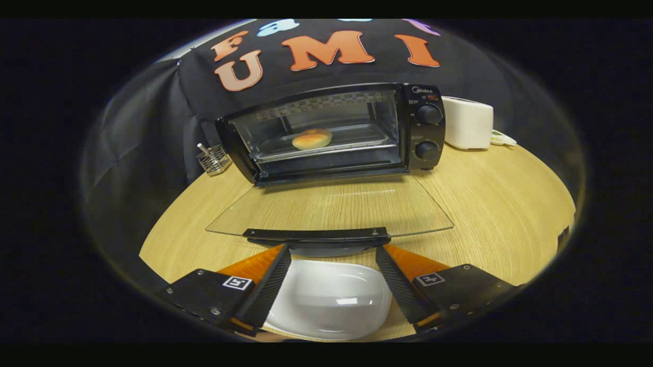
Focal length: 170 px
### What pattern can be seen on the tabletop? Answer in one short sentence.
The tabletop has a light wood-grain pattern.

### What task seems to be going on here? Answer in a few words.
Using a toaster oven with bread

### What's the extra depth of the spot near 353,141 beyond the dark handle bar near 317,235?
approx. 8.5 cm

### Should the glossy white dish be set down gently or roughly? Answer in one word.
Gently

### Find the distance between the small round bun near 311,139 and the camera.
approx. 28.4 cm

